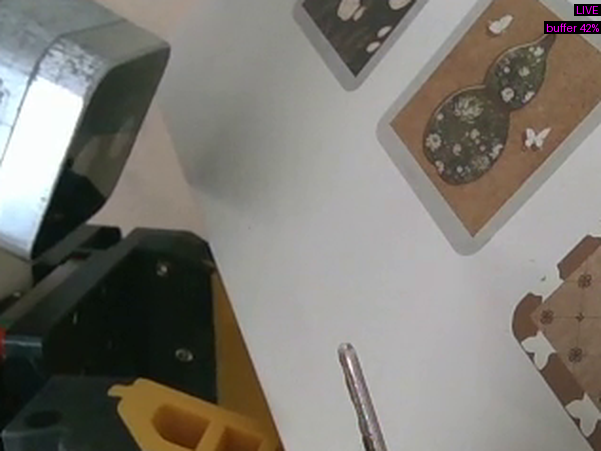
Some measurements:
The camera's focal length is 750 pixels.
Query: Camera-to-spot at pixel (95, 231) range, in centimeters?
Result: 21.8
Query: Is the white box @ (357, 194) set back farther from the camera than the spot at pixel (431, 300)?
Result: Yes.
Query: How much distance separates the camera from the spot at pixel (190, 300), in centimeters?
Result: 20.3
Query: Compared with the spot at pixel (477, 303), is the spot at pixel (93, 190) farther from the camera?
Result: Yes.
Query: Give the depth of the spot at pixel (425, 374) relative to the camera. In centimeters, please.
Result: 10.7
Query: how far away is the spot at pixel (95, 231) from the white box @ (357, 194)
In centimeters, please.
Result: 10.4
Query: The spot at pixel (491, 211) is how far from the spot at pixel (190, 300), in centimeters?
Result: 11.4
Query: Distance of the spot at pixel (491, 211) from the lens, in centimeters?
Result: 10.6
